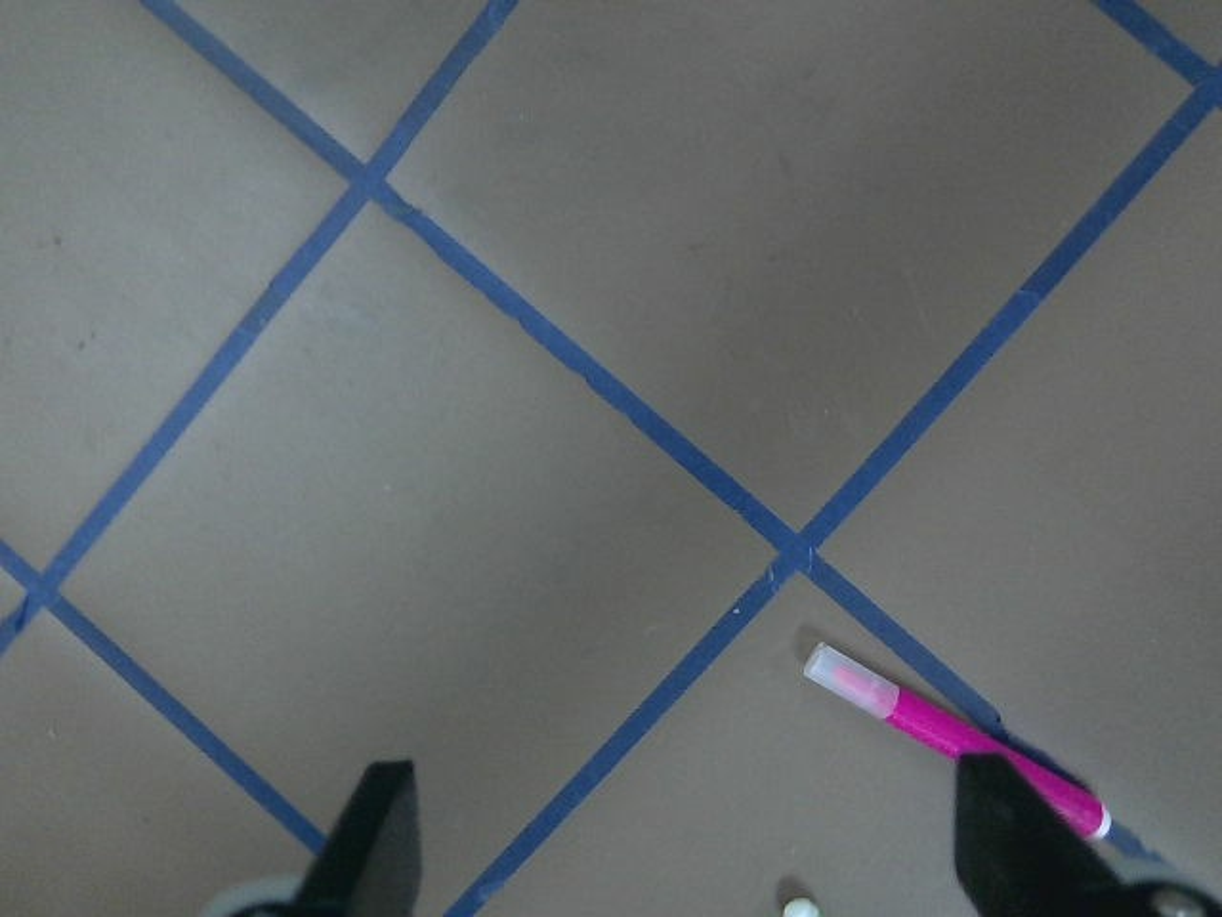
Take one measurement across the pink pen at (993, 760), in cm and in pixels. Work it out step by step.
Physical size: about 13.8 cm
Edge pixels: (812, 657), (1109, 826)
Apparent size = sqrt((1109 - 812)^2 + (826 - 657)^2) = 342 px
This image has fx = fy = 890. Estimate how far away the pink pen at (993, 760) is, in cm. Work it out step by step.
Distance = focal length * physical size / apparent size = 890 * 13.8 / 342 = 35.9 cm
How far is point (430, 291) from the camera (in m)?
0.378
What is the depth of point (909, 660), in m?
0.368
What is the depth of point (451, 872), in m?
0.396
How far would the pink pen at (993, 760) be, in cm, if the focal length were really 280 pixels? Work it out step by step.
Distance = focal length * physical size / apparent size = 280 * 13.8 / 342 = 11.3 cm
